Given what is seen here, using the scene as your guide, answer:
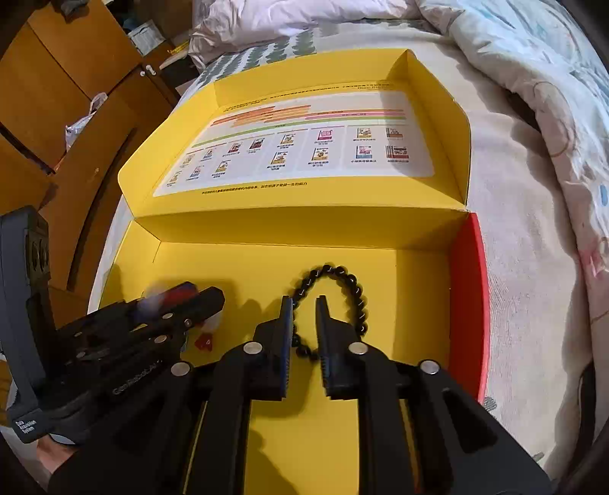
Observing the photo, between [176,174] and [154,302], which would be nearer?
[154,302]

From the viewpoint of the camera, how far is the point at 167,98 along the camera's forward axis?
111.6cm

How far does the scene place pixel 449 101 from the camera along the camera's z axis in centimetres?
11.3

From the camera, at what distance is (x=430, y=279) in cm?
15.5

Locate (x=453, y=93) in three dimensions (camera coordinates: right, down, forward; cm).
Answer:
(21.0, -20.8, 22.3)

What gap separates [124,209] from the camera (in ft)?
1.06

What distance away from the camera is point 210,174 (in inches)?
8.36

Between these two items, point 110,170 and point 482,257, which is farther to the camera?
point 110,170

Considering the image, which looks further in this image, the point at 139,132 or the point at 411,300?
the point at 139,132

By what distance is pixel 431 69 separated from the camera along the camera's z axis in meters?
0.26

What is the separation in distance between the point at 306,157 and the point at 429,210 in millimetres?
105

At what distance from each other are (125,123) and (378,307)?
1.17m

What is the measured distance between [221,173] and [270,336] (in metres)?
0.17

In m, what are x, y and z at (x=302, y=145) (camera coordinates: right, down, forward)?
(0.001, -0.087, 0.195)

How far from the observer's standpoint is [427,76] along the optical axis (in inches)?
5.95

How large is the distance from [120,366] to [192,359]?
12.6cm

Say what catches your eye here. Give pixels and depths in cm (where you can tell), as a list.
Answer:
- black bead bracelet [353,289]
- yellow open box [380,266]: 17.2 cm
- box lid [304,152]: 18.9 cm

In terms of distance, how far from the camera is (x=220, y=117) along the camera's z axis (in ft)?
1.02
